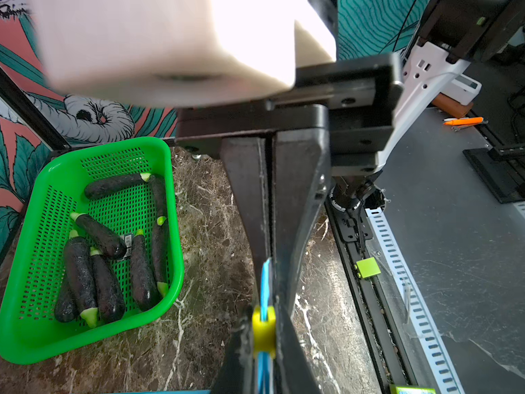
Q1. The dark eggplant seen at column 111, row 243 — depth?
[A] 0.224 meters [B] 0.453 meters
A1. B

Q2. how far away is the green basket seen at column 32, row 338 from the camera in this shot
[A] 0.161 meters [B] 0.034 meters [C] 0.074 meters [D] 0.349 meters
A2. D

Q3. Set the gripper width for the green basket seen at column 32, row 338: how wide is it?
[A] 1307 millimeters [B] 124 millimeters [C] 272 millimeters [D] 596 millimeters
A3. C

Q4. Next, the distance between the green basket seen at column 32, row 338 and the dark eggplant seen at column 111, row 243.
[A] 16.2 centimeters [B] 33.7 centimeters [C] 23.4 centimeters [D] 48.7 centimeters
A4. A

